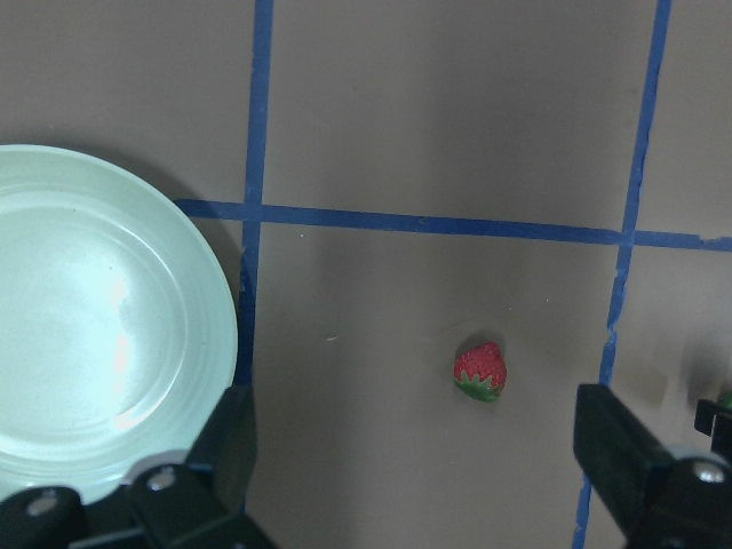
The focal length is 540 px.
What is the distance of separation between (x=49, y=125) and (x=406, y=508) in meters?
0.309

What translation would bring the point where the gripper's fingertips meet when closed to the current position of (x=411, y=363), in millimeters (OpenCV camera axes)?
(11, 18, 177)

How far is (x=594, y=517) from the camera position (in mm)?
378

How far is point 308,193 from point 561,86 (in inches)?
6.55

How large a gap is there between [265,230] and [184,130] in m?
0.069

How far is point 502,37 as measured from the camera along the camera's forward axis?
0.313 m

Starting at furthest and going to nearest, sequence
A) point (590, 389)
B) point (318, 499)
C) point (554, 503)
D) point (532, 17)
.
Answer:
1. point (554, 503)
2. point (318, 499)
3. point (532, 17)
4. point (590, 389)

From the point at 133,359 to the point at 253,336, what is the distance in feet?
0.218

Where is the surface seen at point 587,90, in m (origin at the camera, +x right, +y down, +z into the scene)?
(0.130, -0.111, 0.327)

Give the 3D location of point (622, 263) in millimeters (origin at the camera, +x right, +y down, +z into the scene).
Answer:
(162, -6, 351)

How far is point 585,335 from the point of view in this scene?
1.162ft

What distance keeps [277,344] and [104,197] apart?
123mm

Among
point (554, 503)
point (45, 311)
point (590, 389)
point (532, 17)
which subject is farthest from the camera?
point (554, 503)

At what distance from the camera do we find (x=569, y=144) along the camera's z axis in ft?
1.085

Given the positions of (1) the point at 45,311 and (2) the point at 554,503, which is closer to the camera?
(1) the point at 45,311

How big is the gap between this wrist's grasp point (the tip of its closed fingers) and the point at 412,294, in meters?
0.172

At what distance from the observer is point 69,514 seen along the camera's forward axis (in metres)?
0.093

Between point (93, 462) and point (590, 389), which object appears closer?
point (590, 389)

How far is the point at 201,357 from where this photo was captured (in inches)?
11.76

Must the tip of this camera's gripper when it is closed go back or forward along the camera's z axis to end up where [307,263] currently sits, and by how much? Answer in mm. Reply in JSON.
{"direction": "forward", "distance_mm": 155}

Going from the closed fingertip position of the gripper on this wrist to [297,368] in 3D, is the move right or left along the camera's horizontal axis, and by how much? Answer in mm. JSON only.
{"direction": "left", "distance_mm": 58}

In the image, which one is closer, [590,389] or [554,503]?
[590,389]

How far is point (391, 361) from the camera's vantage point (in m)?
0.334

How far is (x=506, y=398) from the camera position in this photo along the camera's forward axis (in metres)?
0.352

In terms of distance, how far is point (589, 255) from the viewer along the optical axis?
34.5 centimetres

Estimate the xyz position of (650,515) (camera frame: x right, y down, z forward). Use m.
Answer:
(0.043, 0.038, 0.084)

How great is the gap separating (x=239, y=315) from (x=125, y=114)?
0.125m
